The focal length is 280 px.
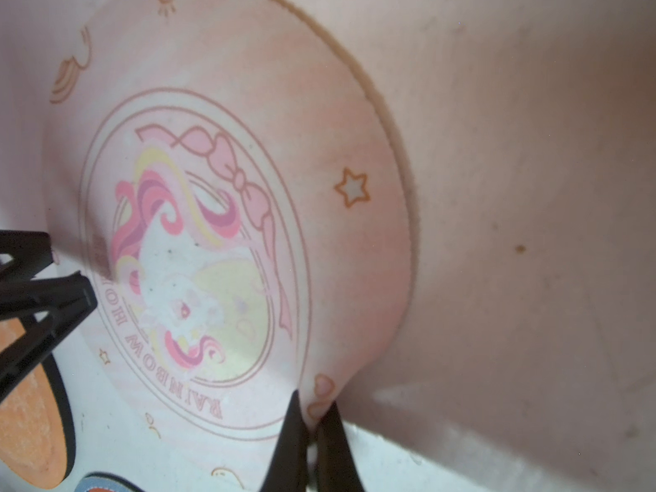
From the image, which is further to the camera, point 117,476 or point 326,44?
point 117,476

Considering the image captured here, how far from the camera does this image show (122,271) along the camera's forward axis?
4.72 inches

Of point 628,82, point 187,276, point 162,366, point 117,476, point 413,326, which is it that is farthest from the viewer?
point 117,476

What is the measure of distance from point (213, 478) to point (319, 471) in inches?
4.04

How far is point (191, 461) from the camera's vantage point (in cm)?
13.7

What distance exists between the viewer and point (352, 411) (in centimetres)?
9.6

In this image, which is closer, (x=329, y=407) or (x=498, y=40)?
(x=498, y=40)

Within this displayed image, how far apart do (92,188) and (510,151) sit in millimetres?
147

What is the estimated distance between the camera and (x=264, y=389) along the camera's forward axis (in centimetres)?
10.7

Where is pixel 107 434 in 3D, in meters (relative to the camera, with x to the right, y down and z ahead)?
(-0.136, 0.108, 0.167)

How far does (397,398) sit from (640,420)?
0.05 meters

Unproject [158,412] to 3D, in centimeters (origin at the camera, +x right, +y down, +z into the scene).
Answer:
(-8.5, 7.8, 13.7)

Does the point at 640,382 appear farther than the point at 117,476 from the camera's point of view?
No

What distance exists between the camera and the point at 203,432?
128 mm

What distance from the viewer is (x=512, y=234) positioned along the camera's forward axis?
0.219 ft

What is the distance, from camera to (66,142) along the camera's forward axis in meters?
0.11

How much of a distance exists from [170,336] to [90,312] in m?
0.05

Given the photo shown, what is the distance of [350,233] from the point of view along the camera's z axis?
8.0 cm

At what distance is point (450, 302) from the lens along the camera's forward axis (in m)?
0.08

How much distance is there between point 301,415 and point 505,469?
0.06 metres

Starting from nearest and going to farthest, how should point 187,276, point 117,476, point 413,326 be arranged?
point 413,326
point 187,276
point 117,476

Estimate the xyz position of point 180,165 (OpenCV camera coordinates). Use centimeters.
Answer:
(-5.0, -2.6, 9.3)

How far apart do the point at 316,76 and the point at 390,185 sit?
0.105 ft
